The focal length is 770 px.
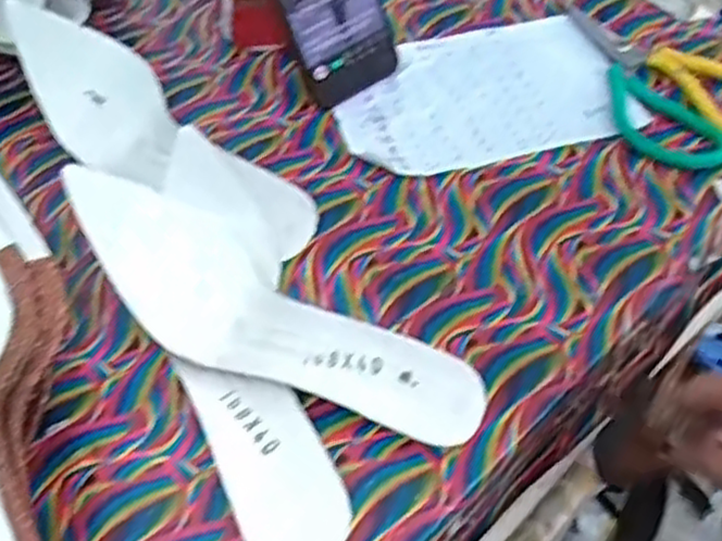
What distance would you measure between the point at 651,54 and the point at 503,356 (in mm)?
277

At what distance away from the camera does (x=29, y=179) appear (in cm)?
53.1

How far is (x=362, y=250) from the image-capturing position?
1.601ft

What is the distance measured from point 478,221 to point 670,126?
16.5cm

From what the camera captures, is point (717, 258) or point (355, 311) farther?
point (717, 258)

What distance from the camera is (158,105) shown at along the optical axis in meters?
0.536

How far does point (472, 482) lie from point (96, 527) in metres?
0.191

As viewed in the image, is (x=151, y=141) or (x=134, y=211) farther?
(x=151, y=141)

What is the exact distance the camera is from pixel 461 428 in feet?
1.326

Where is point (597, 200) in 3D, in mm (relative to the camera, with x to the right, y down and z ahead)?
(153, -45, 502)

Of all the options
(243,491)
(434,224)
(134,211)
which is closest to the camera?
(243,491)

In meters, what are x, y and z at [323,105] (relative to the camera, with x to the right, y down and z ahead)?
(-0.027, -0.120, 0.563)

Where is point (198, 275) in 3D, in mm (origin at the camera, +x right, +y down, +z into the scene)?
(-93, 3, 444)

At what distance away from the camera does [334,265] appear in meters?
0.483

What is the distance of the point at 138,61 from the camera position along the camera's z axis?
0.538 m

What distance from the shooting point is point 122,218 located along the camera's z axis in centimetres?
43.5

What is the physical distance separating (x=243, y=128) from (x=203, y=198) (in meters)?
0.103

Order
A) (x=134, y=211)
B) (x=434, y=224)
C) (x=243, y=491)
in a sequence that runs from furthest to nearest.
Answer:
(x=434, y=224) → (x=134, y=211) → (x=243, y=491)

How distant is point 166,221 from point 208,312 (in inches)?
2.38

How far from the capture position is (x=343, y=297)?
1.531 ft

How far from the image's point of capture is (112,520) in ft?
1.280

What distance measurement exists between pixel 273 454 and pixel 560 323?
0.181 meters

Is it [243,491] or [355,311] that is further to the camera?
[355,311]
